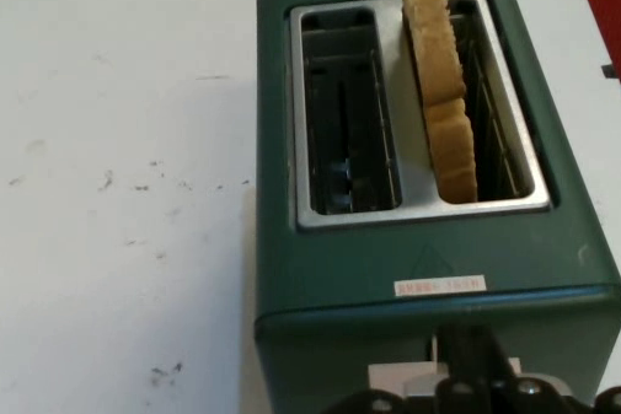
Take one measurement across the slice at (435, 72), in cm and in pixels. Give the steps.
Actual size ~ 1.5 cm
Edge pixels: (417, 76), (461, 68)
Size in pixels = sqrt((461 - 417)**2 + (76 - 68)**2) = 45 px
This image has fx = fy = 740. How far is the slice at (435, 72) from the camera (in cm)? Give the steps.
Depth = focal length * actual size / size in pixels = 740 * 1.5 / 45 = 24.7 cm
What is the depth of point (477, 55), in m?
0.325
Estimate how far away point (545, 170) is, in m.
0.270
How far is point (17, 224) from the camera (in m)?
0.479
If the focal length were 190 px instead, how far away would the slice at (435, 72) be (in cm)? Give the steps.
Depth = focal length * actual size / size in pixels = 190 * 1.5 / 45 = 6.3 cm
